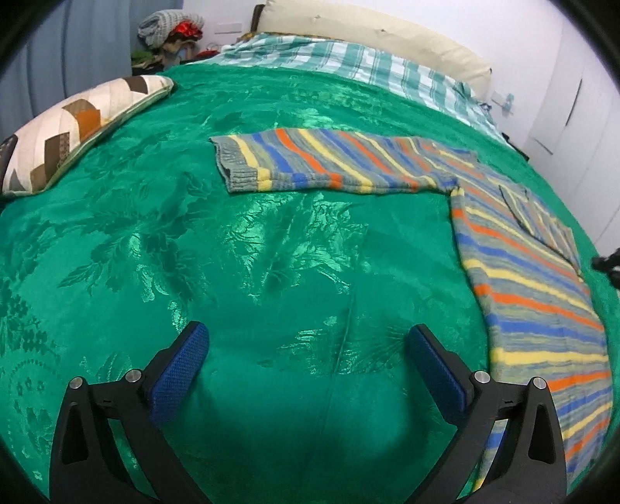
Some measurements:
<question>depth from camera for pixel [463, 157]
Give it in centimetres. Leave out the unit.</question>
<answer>31.1</answer>
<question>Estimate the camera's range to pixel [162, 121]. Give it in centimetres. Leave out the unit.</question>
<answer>24.5</answer>
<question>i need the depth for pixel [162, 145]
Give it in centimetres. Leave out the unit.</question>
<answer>20.1</answer>
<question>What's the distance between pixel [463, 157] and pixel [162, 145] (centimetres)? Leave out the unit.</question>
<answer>43.3</answer>
